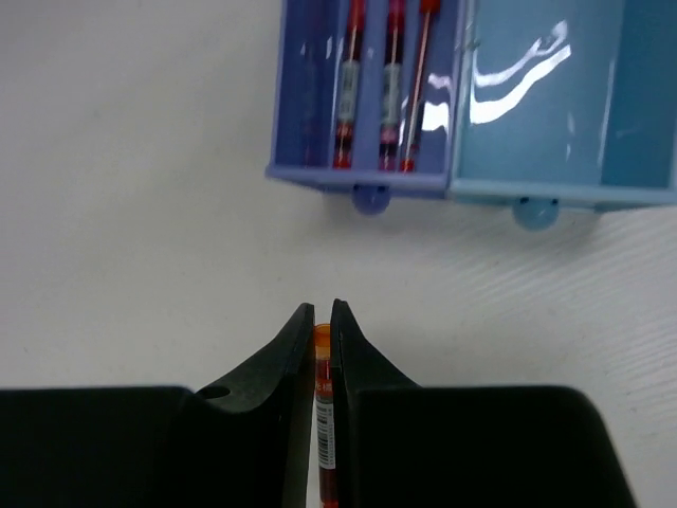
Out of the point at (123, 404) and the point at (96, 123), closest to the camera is the point at (123, 404).
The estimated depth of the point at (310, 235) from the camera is 24.4 cm.
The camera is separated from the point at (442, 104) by 21.9 cm.
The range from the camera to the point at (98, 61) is 27.7 cm.
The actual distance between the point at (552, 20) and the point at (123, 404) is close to 24.5 cm.
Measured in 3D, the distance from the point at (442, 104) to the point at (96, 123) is 22.7 cm.
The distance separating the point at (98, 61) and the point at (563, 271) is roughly 31.4 cm.
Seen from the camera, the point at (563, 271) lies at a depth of 21.0 cm.
